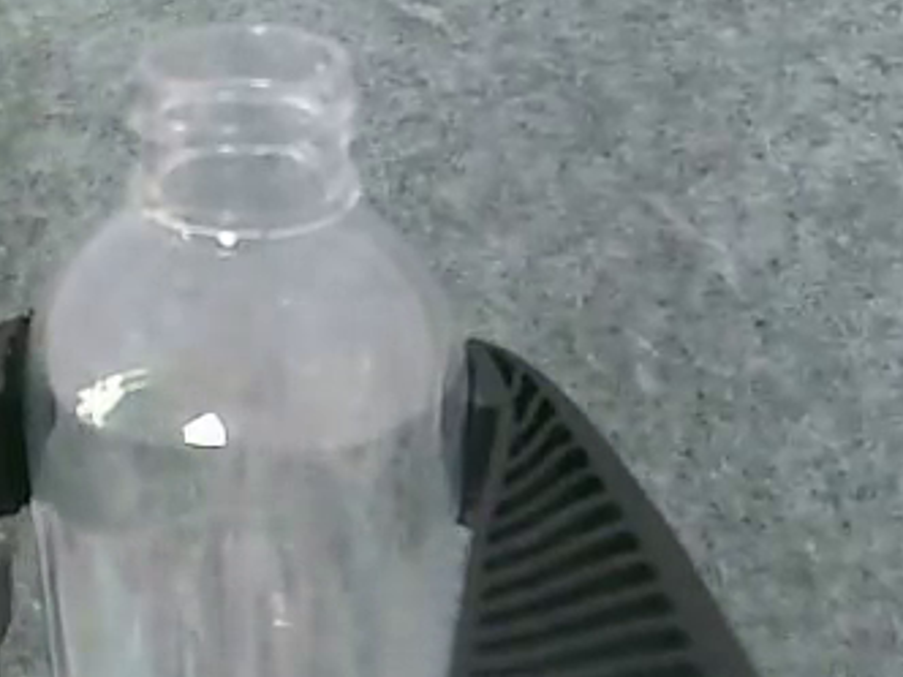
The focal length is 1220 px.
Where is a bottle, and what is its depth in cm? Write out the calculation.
Pixel: (246, 349)
Opposite edges: (33, 432), (452, 422)
Apparent size = sqrt((452 - 33)^2 + (432 - 422)^2) = 419 px
Actual size ≈ 4.5 cm
Depth = focal length * actual size / apparent size = 1220 * 4.5 / 419 = 13.1 cm
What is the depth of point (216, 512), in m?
0.128
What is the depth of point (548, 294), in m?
0.316
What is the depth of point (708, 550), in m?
0.273
